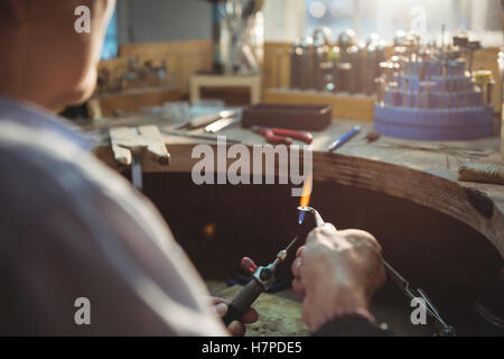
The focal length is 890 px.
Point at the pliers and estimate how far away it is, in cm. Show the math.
Pixel: (282, 135)
Edges: (252, 129), (313, 139)
Size in the image = √((313 - 252)² + (139 - 129)²) = 62 px
Physical size ≈ 11.0 cm
Distance = focal length · physical size / size in the image = 890 · 11.0 / 62 = 157.9 cm
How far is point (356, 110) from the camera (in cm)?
182.2
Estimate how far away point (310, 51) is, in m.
1.888
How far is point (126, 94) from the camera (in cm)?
193.6
